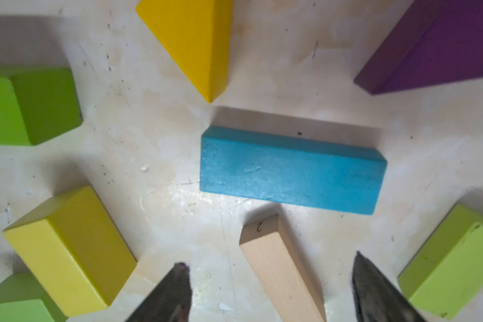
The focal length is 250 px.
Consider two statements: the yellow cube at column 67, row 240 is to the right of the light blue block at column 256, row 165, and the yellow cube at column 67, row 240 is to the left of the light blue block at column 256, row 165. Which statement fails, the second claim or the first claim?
the first claim
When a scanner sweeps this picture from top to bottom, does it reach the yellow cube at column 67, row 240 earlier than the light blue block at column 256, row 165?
no
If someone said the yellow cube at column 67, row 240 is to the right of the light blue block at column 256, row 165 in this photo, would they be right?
no
